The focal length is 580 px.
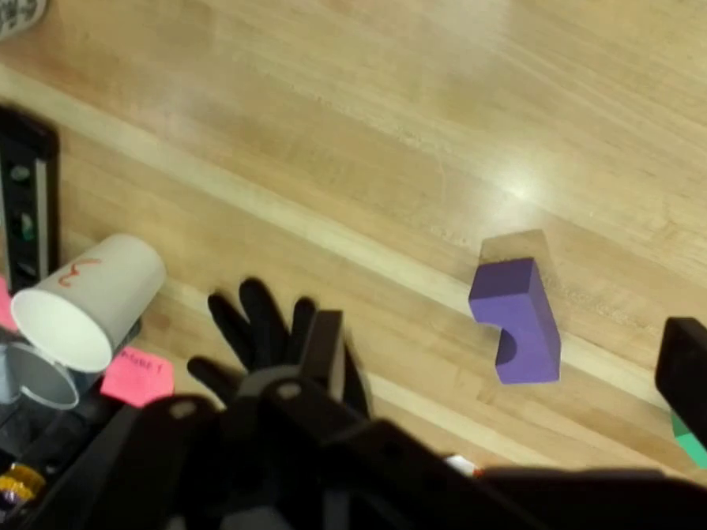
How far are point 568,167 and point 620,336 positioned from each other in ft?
0.429

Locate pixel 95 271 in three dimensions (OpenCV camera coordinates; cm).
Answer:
(-19.2, 0.5, 44.9)

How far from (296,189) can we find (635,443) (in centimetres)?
31.9

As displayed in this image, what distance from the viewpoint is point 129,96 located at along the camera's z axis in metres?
0.399

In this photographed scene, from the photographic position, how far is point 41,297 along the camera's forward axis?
425mm

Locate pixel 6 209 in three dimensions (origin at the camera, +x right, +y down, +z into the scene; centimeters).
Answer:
(-27.3, -4.4, 48.2)

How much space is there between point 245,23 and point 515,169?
175mm

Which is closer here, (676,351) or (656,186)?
(676,351)

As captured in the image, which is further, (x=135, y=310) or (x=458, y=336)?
(x=135, y=310)

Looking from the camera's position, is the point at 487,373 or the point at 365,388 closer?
the point at 487,373

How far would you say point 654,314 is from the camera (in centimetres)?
35.5

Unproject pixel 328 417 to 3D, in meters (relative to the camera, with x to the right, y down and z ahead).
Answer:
(-0.004, 0.028, 0.105)

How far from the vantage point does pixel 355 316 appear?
17.76 inches

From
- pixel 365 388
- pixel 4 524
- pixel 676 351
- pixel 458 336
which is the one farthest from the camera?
pixel 4 524

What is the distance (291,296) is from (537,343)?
7.83 inches

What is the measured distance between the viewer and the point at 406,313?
0.431 m

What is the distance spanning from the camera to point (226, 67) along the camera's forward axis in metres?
0.359

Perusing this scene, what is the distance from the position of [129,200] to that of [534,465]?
39.7cm

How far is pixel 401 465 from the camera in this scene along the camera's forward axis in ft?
0.281

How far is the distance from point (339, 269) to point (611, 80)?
22.2cm

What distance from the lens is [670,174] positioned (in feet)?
0.982

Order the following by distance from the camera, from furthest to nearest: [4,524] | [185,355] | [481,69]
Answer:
[4,524]
[185,355]
[481,69]

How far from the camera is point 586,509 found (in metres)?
0.084
